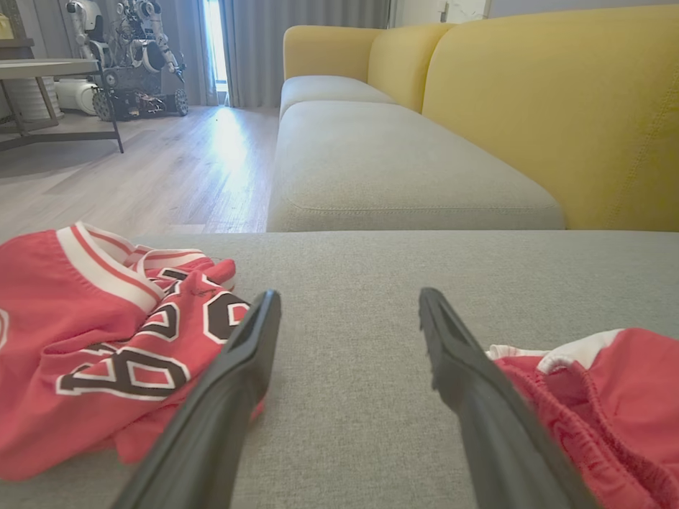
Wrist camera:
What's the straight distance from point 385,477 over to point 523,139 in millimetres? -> 889
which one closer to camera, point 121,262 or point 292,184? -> point 121,262
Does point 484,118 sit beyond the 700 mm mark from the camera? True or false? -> true
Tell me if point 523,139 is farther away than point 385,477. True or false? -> true
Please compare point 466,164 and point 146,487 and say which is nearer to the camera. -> point 146,487
